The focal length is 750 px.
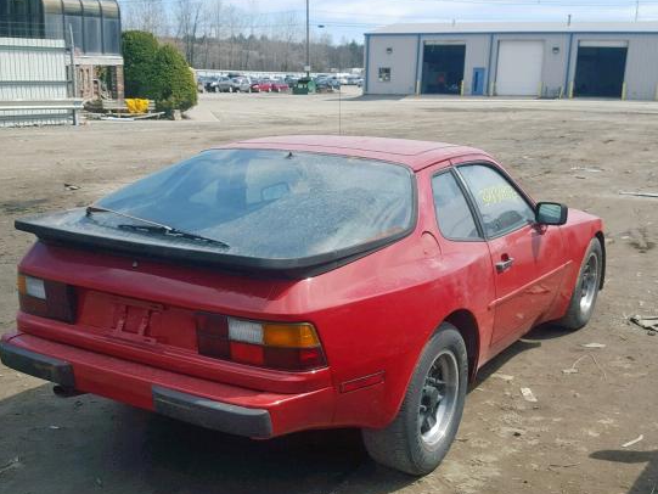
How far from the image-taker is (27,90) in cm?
2281

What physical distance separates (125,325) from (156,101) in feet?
88.3

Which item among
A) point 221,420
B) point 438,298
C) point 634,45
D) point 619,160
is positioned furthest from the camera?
point 634,45

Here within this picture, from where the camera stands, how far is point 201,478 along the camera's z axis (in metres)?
3.62

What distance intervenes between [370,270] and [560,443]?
1.63 m

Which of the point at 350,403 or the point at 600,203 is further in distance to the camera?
the point at 600,203

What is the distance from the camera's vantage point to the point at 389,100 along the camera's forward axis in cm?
5349

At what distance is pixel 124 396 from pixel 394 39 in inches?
2426

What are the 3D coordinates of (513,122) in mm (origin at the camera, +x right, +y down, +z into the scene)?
(7490, -5049, 30446)

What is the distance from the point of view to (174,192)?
13.2 feet

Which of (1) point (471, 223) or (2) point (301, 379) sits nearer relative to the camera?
(2) point (301, 379)

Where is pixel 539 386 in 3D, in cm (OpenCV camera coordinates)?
(136, 90, 484)

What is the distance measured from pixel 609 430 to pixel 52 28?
27215 mm

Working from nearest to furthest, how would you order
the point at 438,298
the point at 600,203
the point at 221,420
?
the point at 221,420 < the point at 438,298 < the point at 600,203

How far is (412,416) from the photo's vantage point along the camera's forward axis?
11.3ft

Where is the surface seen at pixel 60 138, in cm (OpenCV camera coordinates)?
(-673, -272, 1877)

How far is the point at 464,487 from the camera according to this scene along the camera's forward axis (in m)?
3.60

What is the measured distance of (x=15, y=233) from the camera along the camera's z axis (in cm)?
879

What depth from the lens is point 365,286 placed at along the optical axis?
10.7 ft

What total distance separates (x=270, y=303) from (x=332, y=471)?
1.16m

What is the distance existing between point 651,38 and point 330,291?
58288 mm

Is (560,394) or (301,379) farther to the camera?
(560,394)

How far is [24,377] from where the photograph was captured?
475cm
